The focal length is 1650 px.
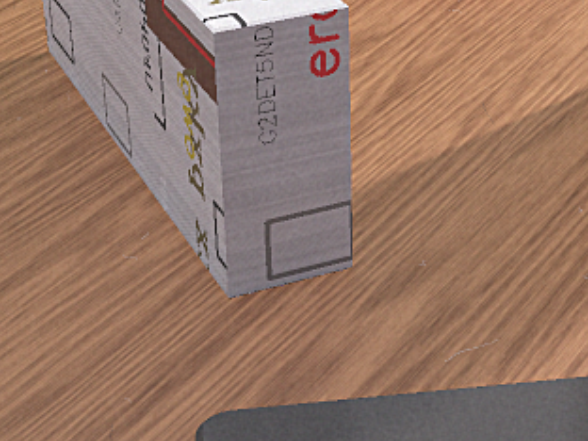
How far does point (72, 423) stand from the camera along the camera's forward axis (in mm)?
424

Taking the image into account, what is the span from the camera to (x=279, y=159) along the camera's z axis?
1.495 feet

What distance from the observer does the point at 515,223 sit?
19.81 inches

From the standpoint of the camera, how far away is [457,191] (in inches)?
20.54

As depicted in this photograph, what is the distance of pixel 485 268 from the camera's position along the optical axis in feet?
1.58

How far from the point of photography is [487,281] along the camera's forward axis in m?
0.47

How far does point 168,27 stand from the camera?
46.6 cm

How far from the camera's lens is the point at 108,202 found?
522 mm

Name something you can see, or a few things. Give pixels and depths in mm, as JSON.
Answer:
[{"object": "box", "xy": [198, 55], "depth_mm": 446}]
